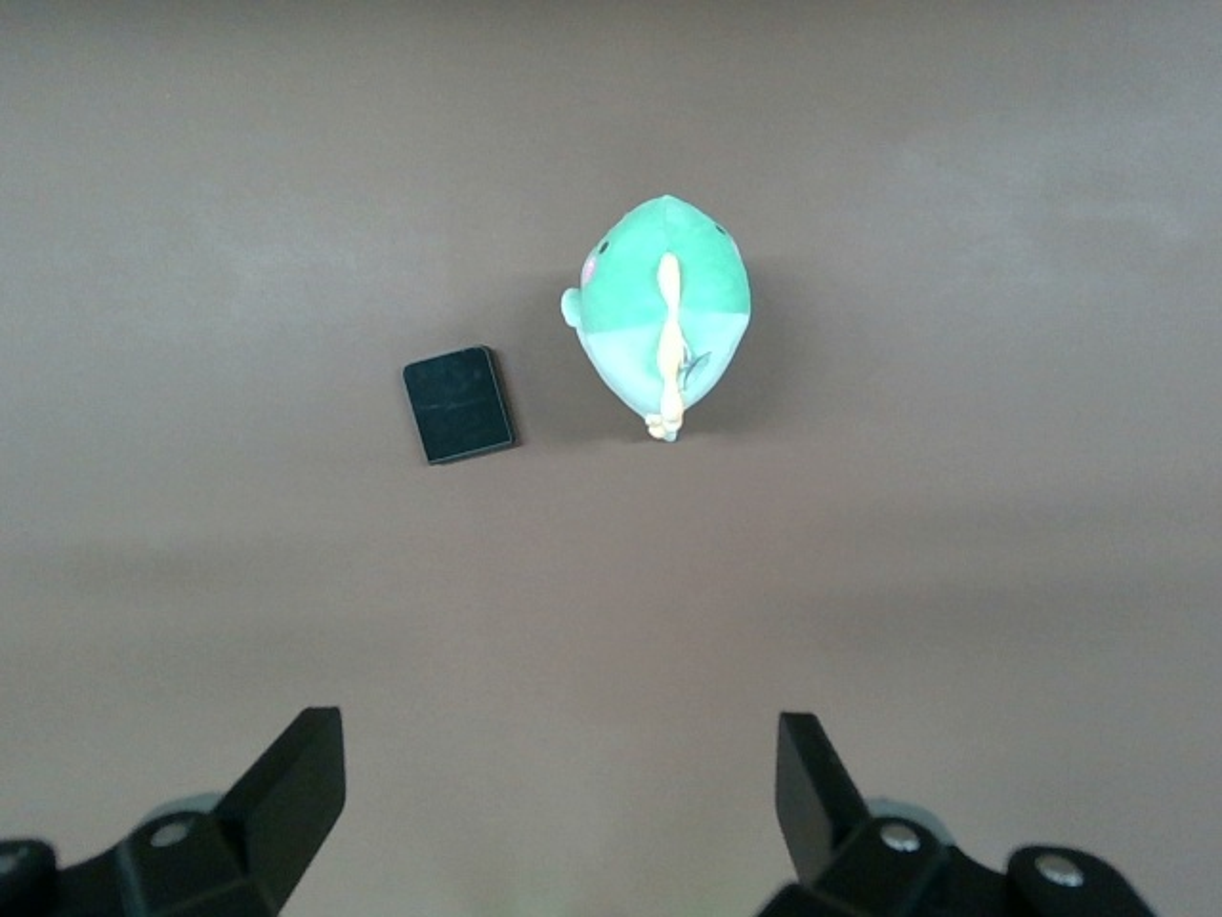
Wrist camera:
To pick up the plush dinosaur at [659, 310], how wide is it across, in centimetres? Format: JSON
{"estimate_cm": 10.4}
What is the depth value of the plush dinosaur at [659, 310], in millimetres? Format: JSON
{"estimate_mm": 413}
